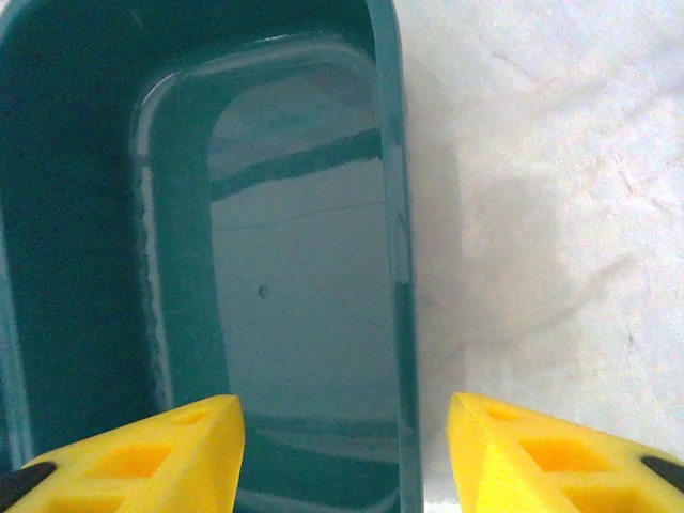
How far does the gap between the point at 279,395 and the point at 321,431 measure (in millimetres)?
25

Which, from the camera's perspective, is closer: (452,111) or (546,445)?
(546,445)

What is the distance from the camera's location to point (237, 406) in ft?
0.292

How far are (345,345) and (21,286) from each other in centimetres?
13.0

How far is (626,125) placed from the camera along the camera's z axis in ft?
0.458

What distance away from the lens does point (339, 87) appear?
0.564 feet

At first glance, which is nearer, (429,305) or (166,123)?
(429,305)

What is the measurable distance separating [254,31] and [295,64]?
21 millimetres

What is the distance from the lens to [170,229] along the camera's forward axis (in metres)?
0.209

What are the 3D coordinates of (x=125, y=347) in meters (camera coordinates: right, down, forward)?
(-0.101, 0.043, 0.200)

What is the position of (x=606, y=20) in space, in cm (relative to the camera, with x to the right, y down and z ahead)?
(9.0, -7.9, 13.9)

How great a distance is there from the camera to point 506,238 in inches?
6.20

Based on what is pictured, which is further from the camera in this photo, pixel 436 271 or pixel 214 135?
pixel 214 135

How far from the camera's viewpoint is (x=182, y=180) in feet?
0.670

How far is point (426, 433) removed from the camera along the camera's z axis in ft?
0.582

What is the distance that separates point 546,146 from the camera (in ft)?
0.490

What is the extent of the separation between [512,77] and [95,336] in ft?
0.660

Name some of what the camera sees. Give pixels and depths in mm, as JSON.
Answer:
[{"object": "empty teal tub", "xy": [289, 267], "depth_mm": 190}]
